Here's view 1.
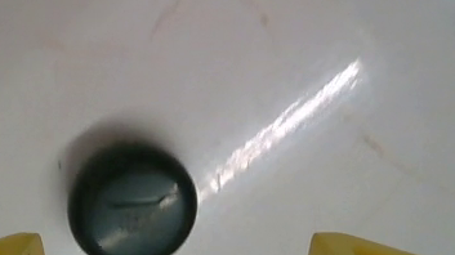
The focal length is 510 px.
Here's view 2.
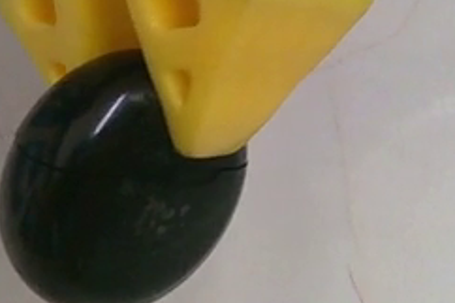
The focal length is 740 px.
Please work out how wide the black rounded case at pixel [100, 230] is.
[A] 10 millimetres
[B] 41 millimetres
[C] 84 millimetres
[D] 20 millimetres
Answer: [B] 41 millimetres
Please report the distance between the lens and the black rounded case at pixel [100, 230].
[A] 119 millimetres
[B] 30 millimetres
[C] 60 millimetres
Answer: [A] 119 millimetres
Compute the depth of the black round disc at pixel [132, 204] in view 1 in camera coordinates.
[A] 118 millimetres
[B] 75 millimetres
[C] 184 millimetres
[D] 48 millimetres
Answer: [C] 184 millimetres
